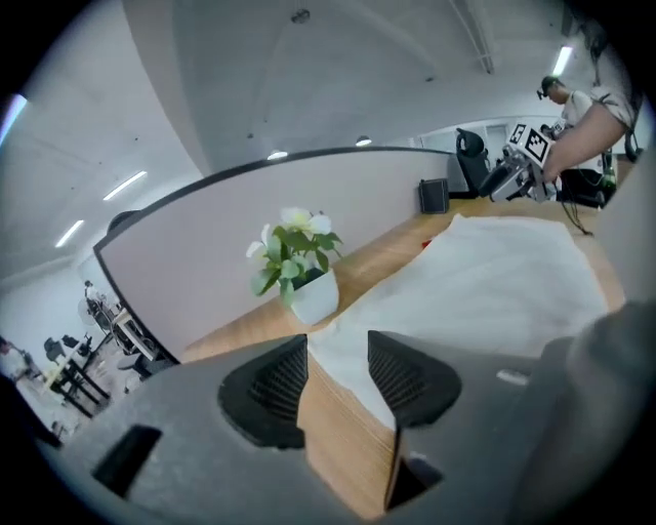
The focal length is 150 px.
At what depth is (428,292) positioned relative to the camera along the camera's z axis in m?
0.187

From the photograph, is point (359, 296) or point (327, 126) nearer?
point (359, 296)

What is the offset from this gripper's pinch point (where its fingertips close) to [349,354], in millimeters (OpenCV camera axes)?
(8, 46, 37)

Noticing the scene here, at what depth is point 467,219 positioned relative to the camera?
353 millimetres

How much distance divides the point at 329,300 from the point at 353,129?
6.220m

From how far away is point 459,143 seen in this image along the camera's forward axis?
0.677 metres

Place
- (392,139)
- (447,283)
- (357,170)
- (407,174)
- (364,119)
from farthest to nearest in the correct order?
(392,139) → (364,119) → (407,174) → (357,170) → (447,283)

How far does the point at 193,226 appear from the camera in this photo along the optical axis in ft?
0.628

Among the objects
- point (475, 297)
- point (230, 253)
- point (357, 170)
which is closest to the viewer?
point (475, 297)

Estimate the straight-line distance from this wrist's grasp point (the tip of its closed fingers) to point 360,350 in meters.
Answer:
0.058

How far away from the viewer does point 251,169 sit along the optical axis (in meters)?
0.223

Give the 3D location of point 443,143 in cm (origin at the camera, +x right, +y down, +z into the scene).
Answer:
(372.6, -398.0, 386.3)

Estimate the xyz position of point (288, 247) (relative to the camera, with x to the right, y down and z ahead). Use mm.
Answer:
(-49, -13, 162)

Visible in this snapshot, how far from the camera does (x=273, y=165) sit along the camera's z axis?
0.241 metres

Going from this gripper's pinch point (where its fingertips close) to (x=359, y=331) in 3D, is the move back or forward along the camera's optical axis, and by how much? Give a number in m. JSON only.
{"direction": "forward", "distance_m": 0.061}

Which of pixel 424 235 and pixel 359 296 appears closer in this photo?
pixel 359 296

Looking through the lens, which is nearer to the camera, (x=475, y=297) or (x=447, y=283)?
(x=475, y=297)

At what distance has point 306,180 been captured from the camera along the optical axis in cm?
28.3

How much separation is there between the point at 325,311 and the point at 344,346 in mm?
55

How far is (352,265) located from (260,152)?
209.18 inches

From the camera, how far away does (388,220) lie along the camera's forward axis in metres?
0.452

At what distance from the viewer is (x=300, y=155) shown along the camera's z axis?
265mm

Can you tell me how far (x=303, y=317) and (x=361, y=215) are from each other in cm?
28.8

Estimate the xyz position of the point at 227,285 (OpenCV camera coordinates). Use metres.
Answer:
(-0.190, 0.047, 0.242)

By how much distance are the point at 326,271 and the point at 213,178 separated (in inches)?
9.16

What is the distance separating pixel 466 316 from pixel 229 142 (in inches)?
195.24

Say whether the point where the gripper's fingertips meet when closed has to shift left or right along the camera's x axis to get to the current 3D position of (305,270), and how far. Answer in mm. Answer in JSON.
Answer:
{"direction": "left", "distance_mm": 38}
